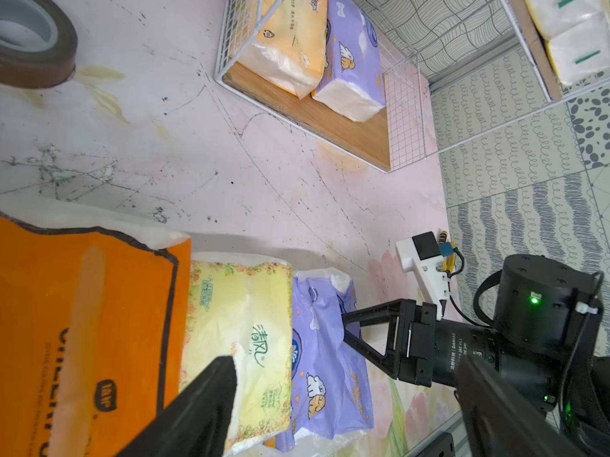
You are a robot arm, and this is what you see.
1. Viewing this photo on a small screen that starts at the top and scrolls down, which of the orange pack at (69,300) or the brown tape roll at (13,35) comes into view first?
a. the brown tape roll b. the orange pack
a.
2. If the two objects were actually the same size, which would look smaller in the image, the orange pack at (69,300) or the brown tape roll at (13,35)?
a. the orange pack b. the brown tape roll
b.
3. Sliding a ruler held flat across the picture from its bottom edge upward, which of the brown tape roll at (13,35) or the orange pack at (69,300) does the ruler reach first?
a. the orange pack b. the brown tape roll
a.
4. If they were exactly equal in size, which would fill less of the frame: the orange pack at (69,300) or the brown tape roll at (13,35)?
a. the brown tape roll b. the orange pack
a.
